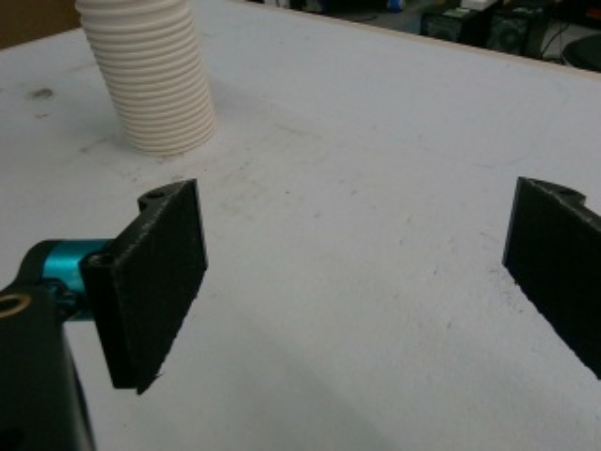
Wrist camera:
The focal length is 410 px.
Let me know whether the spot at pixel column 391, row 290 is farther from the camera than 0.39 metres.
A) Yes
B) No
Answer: B
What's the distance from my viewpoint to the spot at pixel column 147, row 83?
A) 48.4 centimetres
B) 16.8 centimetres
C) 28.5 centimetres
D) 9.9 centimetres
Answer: C
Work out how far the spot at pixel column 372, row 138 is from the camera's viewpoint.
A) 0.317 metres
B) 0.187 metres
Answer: A
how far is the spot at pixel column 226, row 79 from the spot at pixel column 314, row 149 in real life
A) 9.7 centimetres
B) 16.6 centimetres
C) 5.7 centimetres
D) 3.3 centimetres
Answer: B
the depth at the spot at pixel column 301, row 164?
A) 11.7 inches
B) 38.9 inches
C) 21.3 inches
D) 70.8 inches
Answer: A
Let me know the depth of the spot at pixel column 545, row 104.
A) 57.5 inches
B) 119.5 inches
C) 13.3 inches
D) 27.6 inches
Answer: C
